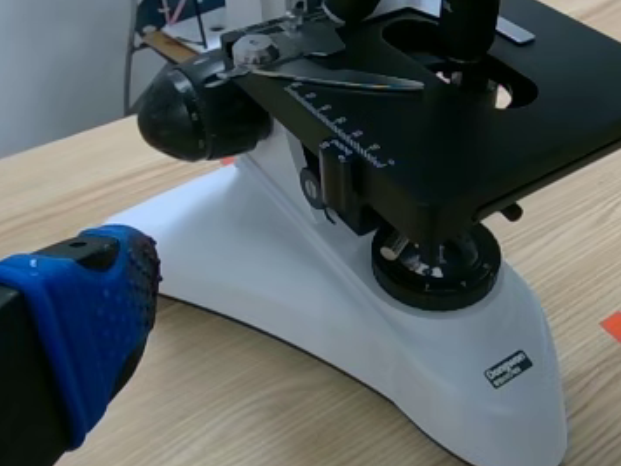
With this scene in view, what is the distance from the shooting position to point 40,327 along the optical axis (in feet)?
0.300

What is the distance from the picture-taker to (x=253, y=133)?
13.62 inches

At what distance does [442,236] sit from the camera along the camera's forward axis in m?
0.219

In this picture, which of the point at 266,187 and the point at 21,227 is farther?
the point at 21,227

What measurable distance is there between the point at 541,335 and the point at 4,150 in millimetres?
1345

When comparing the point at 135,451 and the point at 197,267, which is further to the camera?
the point at 197,267

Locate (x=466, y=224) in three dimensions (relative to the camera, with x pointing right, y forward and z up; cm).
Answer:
(5.1, 22.1, 0.3)

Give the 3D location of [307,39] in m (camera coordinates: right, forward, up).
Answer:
(0.000, 0.284, 0.079)

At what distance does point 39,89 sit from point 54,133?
103 mm

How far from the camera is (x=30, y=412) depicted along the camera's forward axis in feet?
0.299

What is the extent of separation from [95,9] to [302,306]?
4.281ft

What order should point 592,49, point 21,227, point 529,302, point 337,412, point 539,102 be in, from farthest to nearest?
point 21,227 > point 337,412 > point 529,302 > point 592,49 > point 539,102

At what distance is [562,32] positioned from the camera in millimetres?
289

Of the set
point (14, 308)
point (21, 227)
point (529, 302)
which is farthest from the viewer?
point (21, 227)

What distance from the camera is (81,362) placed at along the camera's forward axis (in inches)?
3.87

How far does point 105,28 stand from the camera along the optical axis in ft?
4.984

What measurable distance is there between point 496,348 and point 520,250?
152 millimetres

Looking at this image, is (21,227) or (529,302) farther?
(21,227)

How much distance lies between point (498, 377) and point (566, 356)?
0.318 ft

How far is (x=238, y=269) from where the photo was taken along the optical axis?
0.381 meters

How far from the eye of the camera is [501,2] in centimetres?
31.2

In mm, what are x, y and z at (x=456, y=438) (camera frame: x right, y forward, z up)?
(70, 319, -99)

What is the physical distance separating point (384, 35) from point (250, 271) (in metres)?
0.150
